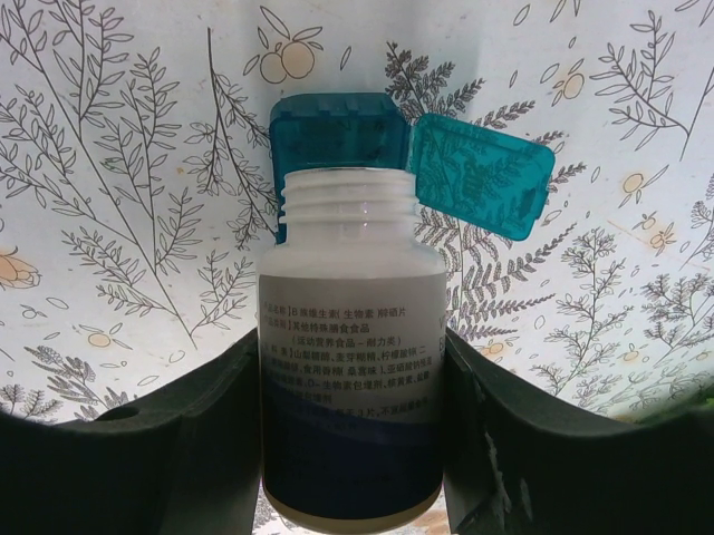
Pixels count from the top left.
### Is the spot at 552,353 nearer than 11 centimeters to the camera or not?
no

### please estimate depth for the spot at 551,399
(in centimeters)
8.2 centimeters or so.

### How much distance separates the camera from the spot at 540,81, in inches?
The camera is 5.6 inches from the spot at 540,81.

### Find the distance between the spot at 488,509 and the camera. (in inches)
That's 3.2 inches.

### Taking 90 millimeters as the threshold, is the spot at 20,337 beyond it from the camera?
yes

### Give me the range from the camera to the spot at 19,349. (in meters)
Looks like 0.191 meters.

